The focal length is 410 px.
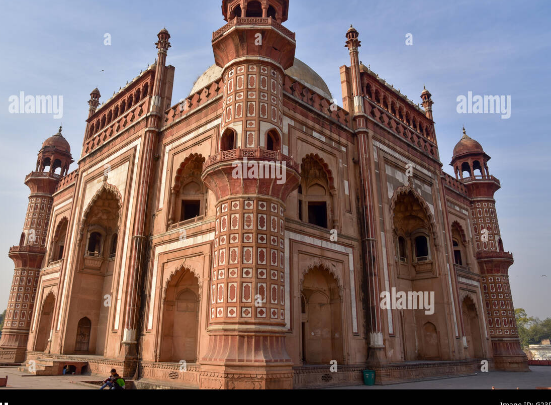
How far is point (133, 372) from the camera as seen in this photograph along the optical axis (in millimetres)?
15935

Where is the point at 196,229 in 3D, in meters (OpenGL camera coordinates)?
(-3.09, -1.05, -15.88)

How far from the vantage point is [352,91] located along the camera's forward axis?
20.8 m

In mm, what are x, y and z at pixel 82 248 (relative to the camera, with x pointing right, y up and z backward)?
(-10928, -2629, -22711)

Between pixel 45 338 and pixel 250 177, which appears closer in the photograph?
pixel 250 177

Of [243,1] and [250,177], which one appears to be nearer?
[250,177]

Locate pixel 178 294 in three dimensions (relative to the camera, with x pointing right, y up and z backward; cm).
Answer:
(-404, -382, -1684)

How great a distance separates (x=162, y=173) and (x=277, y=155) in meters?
7.59

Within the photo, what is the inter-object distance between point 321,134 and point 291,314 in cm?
813

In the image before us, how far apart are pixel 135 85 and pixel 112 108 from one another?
2991mm

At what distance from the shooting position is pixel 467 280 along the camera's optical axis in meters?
26.8

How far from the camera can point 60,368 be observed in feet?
59.1

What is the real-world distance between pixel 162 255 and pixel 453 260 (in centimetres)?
1581

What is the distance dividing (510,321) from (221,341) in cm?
2358

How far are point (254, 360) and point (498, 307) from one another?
75.6 feet

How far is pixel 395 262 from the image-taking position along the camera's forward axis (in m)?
21.0

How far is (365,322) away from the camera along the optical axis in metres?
16.9

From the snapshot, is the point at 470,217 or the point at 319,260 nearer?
the point at 319,260

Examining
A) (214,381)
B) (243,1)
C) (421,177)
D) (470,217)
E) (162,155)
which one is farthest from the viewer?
(470,217)

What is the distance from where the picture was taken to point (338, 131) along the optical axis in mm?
19194

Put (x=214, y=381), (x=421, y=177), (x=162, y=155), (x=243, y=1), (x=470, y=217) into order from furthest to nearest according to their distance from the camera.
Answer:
(x=470, y=217) > (x=421, y=177) > (x=162, y=155) > (x=243, y=1) > (x=214, y=381)

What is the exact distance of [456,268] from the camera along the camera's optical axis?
25701 mm

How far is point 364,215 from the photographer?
18.3 metres
